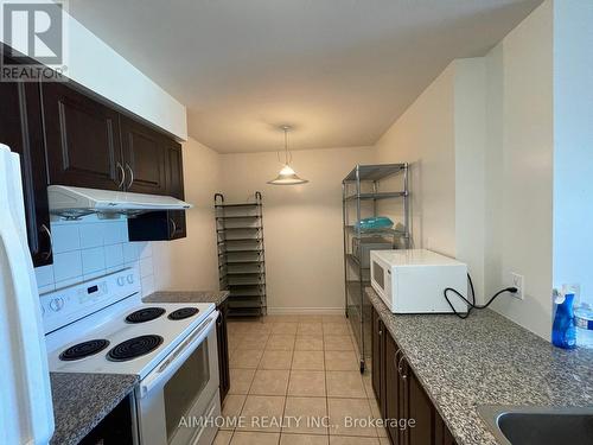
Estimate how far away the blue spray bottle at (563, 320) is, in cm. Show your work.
Endpoints: (563, 293), (563, 349)
True span: about 23.1 cm
Span in the image = 349 - 293 = 56 px
Focal length: about 270 px
Depth = focal length * true span / span in the image = 270 * 23.1 / 56 = 111.4 cm
